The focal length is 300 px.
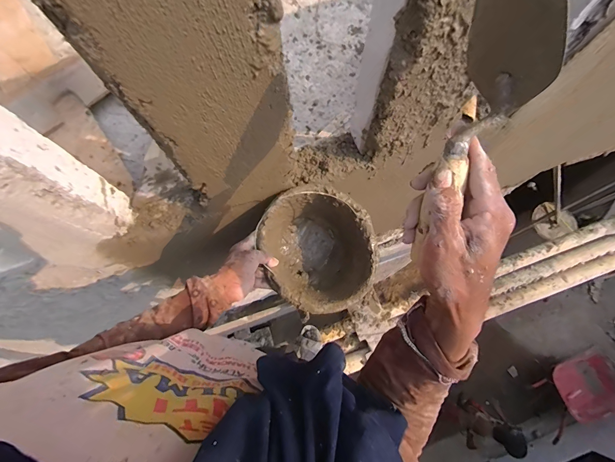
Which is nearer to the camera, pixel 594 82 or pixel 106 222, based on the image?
pixel 106 222

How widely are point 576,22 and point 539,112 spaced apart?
0.25 m

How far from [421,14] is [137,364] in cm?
49.1

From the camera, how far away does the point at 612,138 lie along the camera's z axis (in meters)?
1.11

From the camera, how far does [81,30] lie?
0.25 m

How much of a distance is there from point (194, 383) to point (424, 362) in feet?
0.79

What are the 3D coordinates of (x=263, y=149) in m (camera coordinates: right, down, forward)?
(-0.072, -0.132, 0.484)

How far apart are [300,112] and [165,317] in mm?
746

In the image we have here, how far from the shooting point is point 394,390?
0.35m

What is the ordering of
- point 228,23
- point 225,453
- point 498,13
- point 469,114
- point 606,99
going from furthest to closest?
1. point 606,99
2. point 469,114
3. point 228,23
4. point 498,13
5. point 225,453

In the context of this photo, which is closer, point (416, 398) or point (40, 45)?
point (416, 398)

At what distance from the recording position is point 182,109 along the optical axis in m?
0.35

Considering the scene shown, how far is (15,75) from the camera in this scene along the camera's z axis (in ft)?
3.28

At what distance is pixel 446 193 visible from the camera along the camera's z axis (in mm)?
251

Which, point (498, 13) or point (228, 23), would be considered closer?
point (498, 13)

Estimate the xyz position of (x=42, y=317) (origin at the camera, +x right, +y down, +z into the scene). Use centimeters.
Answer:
(-84.1, 27.4, 94.7)

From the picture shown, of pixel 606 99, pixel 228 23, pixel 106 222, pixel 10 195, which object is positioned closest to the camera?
pixel 228 23

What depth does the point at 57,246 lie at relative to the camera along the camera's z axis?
0.54 metres

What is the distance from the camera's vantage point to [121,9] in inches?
9.56

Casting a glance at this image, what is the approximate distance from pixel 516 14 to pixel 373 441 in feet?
1.11

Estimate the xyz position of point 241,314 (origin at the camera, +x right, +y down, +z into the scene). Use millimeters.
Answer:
(-451, 569, 2051)

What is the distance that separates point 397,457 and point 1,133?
1.790 feet

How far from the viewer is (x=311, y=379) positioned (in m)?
0.26
